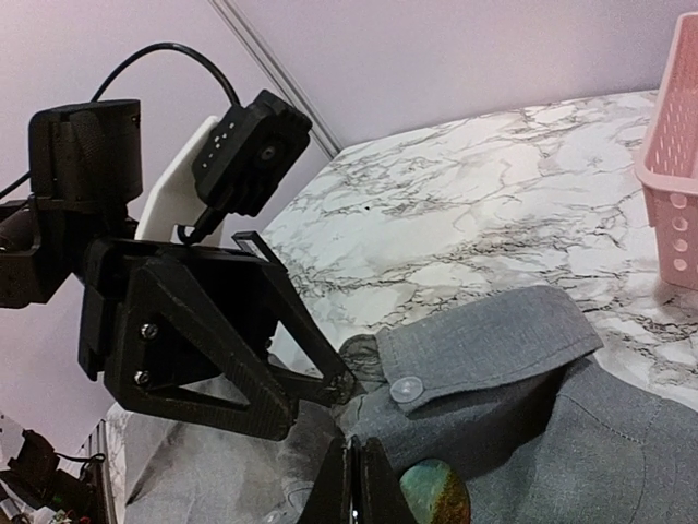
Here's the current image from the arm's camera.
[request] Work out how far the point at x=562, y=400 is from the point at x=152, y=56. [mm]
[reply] ~749 mm
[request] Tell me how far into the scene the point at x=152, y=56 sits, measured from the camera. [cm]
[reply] The point at x=152, y=56 sits about 54.2 cm away.
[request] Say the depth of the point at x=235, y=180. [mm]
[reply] Depth: 150 mm.
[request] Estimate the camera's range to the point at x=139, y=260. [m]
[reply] 0.133 m.
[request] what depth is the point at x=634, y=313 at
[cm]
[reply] The point at x=634, y=313 sits about 17.1 cm away.
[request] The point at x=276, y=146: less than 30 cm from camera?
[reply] yes
